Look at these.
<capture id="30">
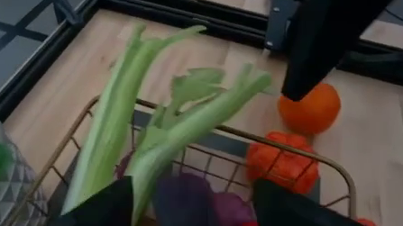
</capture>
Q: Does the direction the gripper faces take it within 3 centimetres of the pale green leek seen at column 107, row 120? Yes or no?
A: no
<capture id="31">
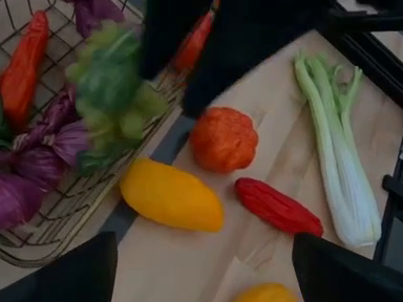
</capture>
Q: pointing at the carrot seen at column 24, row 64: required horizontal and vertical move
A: left: 15.6 centimetres and up: 5.9 centimetres
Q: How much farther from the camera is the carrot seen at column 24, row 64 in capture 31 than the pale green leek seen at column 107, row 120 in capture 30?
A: 10.4 centimetres
